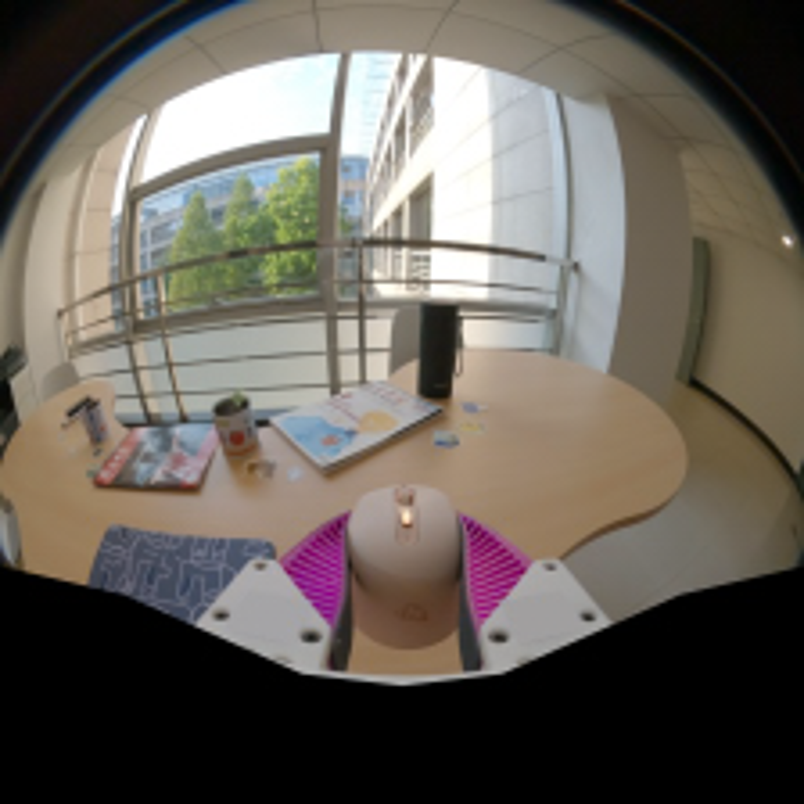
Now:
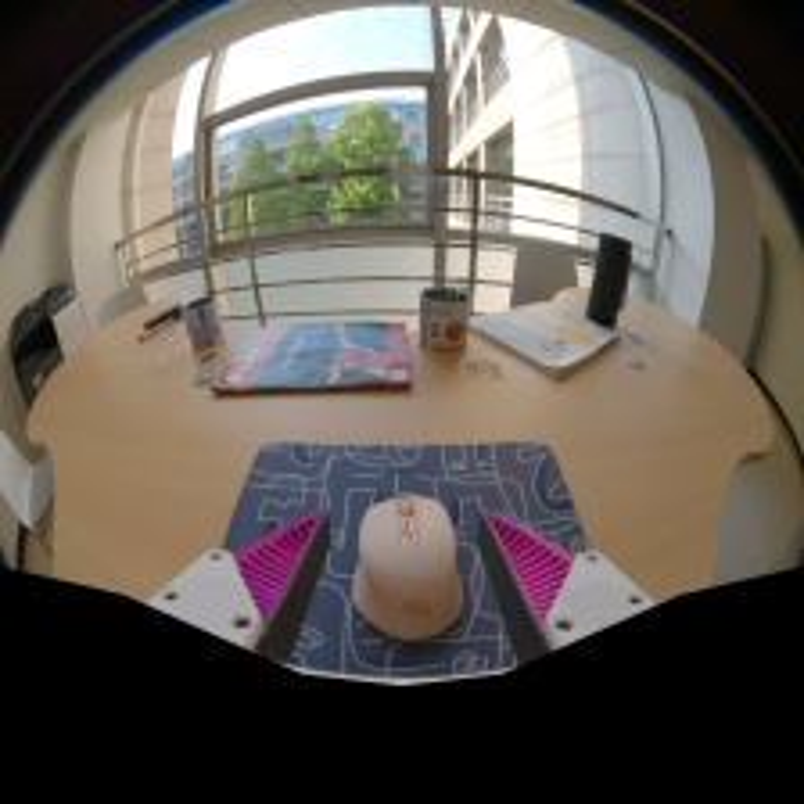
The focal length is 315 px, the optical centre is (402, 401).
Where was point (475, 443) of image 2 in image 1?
[217, 537]
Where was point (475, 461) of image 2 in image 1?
[212, 551]
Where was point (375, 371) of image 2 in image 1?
[179, 474]
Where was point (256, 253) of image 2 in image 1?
[171, 332]
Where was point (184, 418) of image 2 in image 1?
[79, 500]
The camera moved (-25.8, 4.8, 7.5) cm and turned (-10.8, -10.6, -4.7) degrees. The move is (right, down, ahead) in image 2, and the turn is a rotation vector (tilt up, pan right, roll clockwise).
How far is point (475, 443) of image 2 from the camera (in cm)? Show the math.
In image 1: (217, 537)
Lens distortion: too large to triangulate
Estimated depth ≈ 31.8 cm
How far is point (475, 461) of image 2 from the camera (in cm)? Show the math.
In image 1: (212, 551)
Lens distortion: too large to triangulate
Estimated depth ≈ 29.7 cm
